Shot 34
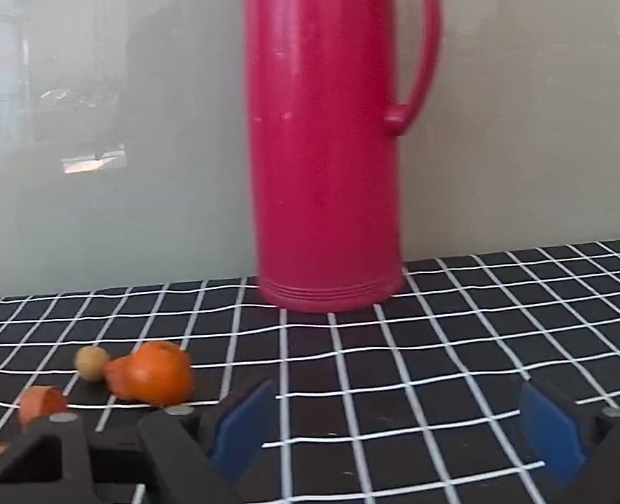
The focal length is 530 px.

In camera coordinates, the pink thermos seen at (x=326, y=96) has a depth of 404mm.
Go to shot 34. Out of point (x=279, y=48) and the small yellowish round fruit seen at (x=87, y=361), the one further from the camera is point (x=279, y=48).
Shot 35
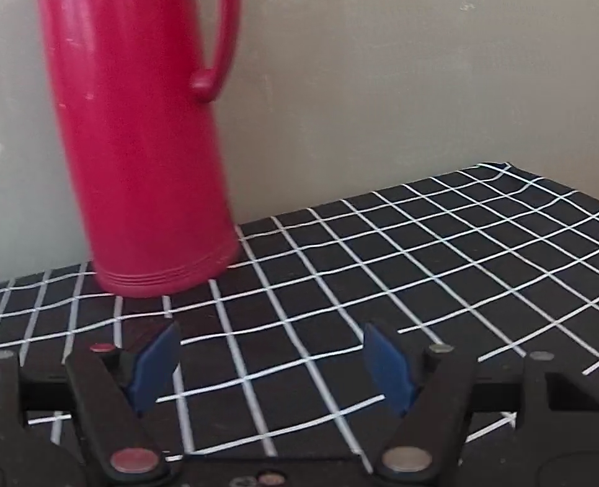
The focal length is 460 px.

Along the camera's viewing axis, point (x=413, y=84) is 501mm out.
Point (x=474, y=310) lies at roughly 297mm from the camera.
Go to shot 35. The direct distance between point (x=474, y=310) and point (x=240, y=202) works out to 278mm.
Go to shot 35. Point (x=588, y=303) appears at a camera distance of 277mm.
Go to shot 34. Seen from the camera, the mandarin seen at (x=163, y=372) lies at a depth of 311mm.
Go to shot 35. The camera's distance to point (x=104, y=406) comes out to 69mm.
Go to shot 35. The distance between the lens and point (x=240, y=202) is 488mm.
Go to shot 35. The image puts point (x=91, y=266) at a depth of 416mm.
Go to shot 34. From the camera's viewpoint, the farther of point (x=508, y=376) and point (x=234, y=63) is point (x=234, y=63).
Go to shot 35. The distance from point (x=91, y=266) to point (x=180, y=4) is 258mm.
